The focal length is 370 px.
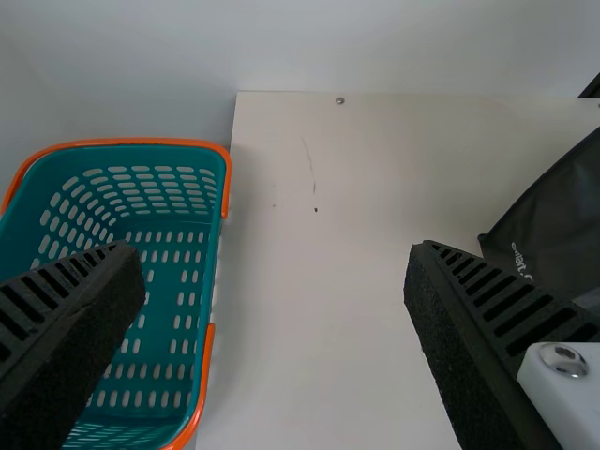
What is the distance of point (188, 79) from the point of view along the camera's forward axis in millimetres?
584

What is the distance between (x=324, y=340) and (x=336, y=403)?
2.61 inches

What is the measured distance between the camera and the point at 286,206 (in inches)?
19.82

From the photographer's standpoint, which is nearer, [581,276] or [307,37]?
[581,276]

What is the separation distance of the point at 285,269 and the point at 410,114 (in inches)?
12.80

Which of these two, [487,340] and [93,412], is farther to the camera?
[93,412]

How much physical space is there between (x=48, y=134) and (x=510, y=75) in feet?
2.529

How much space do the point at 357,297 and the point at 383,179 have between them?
179mm

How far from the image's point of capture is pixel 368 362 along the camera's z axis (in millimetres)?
412

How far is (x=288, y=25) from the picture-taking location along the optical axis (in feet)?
1.661

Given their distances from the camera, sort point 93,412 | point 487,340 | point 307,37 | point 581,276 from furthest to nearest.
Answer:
point 307,37, point 93,412, point 581,276, point 487,340

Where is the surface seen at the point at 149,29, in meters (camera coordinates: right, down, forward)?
(-0.212, -0.267, 0.511)

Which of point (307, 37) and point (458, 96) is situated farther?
point (458, 96)

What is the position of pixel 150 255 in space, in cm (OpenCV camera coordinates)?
(-25.2, 6.2, 61.5)

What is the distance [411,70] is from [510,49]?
0.143 m

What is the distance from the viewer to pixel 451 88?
60.0cm

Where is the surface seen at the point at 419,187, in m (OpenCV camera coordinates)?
(0.170, -0.044, 0.520)

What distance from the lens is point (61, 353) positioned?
0.073m

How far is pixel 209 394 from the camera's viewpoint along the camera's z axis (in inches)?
15.48

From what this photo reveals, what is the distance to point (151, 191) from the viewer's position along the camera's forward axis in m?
0.581

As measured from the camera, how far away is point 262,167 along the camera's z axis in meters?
0.532

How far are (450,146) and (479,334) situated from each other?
1.749ft

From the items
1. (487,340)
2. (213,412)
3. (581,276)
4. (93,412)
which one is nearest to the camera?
(487,340)
